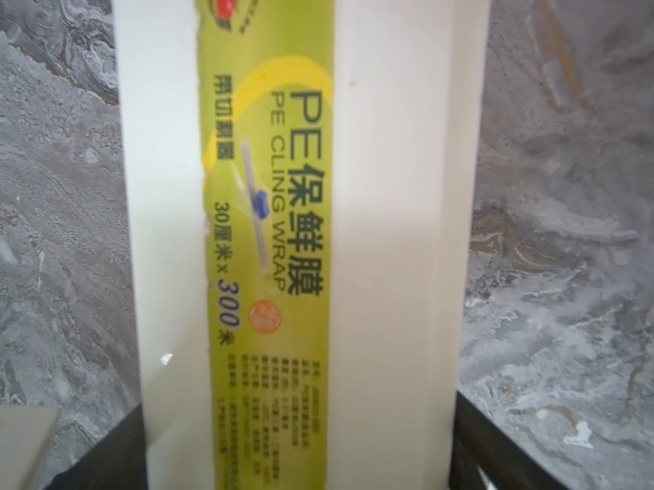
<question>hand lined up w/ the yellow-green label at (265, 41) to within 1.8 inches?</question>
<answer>No.</answer>
